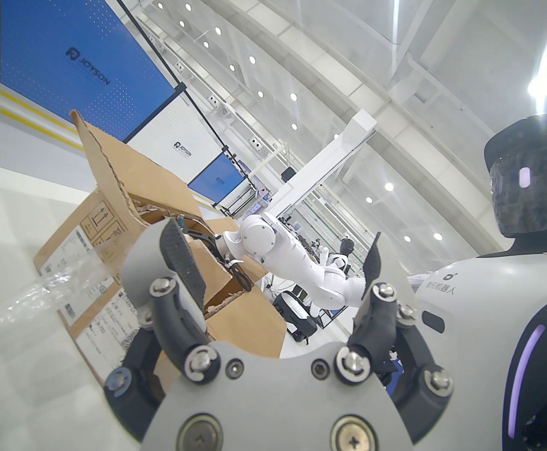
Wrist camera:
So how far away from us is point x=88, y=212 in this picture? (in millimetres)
270 millimetres.

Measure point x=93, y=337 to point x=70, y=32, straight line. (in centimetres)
221.9 centimetres.

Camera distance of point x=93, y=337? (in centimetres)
24.6 centimetres.

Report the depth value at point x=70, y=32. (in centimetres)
125.5 centimetres.

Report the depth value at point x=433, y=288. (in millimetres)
353 millimetres.

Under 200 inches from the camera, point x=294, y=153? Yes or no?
No.

